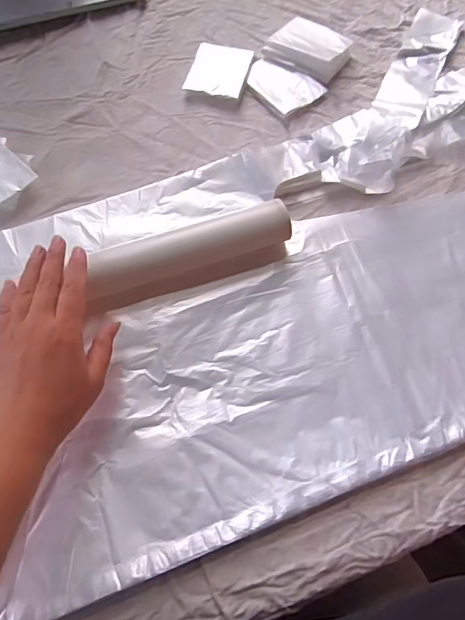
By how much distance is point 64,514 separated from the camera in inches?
14.14

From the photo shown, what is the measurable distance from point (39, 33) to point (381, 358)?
518 mm

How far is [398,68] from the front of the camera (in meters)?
0.54

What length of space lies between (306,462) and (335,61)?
42.0 centimetres

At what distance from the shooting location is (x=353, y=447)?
1.277 ft

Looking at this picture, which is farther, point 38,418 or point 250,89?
point 250,89

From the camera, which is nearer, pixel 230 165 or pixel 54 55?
pixel 230 165

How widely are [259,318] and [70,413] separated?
0.18 m

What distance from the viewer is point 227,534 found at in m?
0.36

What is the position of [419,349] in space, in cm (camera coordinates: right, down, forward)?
(15.6, 3.2, 41.9)

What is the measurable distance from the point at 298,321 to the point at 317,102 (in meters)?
0.26

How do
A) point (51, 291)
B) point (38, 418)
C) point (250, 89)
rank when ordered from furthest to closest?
point (250, 89)
point (51, 291)
point (38, 418)

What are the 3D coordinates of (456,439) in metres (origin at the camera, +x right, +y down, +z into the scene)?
(0.172, 0.098, 0.392)

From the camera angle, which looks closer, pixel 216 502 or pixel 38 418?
pixel 38 418

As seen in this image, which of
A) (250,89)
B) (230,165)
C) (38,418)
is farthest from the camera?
(250,89)

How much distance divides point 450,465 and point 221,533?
0.19 meters

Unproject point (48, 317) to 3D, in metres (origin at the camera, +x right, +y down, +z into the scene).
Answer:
(-0.131, 0.005, 0.334)

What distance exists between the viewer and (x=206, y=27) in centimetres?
55.0

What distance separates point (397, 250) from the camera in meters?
0.45

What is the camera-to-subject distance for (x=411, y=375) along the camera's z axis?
16.22 inches

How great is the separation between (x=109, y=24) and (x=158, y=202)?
0.867ft

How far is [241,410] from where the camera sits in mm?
394

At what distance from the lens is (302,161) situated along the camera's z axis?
46.9 cm
